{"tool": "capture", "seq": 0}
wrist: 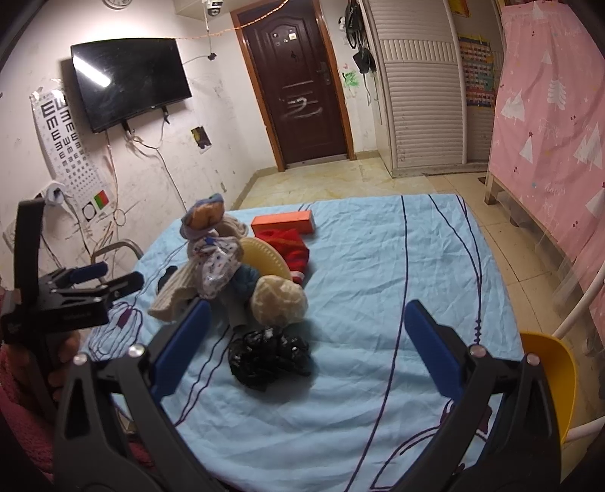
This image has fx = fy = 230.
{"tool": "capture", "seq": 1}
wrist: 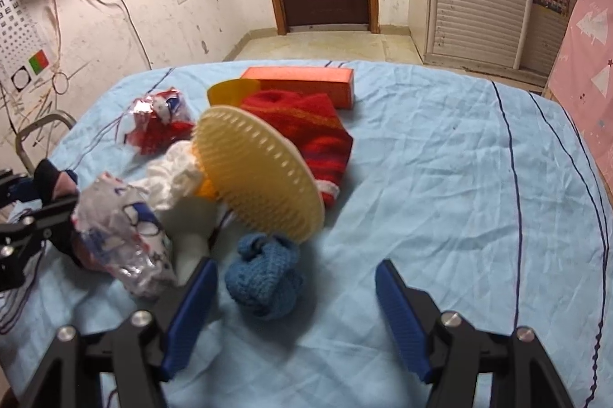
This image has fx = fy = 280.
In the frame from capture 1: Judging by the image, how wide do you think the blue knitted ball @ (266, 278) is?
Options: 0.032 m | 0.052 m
0.032 m
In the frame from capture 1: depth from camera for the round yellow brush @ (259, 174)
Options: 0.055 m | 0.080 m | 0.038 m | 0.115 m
0.115 m
